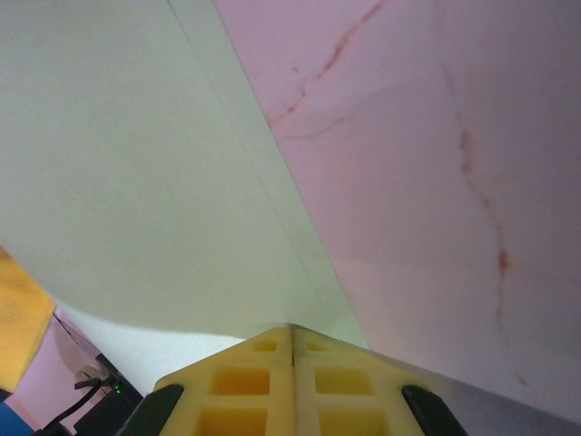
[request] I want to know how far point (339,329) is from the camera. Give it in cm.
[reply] The camera is 7.9 cm from point (339,329).
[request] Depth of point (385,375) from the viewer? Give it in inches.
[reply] Approximately 2.6 in.
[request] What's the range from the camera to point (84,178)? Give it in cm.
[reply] Somewhere near 10.7 cm.
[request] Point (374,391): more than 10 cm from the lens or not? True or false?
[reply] false
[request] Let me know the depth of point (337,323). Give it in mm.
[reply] Roughly 78 mm.
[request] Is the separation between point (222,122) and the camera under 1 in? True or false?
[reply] false
